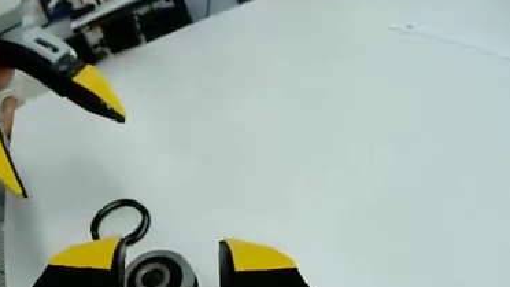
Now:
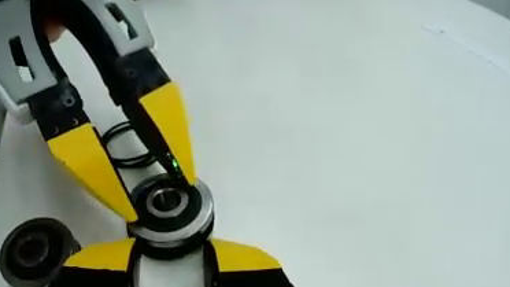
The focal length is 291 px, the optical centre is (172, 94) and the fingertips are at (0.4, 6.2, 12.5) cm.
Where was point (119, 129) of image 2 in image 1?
[112, 207]
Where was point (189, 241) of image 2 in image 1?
out of view
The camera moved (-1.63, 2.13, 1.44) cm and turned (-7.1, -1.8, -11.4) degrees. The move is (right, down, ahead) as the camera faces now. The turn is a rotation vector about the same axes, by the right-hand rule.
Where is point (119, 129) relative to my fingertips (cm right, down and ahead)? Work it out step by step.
Match in image 1: (112, 207)
Lens distortion: too large to triangulate
Estimated depth ≈ 20.7 cm
Right of the camera = (x - centre x) · depth / focal length = (119 - 172) · 20.7 / 291 = -3.8 cm
Down from the camera = (y - centre y) · depth / focal length = (129 - 94) · 20.7 / 291 = 2.5 cm
Offset = (right, down, depth) - fingertips = (-3.8, 2.5, 20.7) - (0.4, 6.2, 12.5) = (-4.2, -3.7, 8.2) cm
Would closing now pinch that exact spot? no
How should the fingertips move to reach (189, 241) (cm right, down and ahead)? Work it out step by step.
Match in image 1: out of view, so can't triangulate
Estimated depth ≈ 11.5 cm
Right of the camera ≈ 0.7 cm
Down from the camera ≈ 6.4 cm
Offset = (right, down, depth) - fingertips = (0.7, 6.4, 11.5) - (0.4, 6.2, 12.5) = (0.3, 0.2, -1.0) cm
Would closing now pinch that exact spot? yes
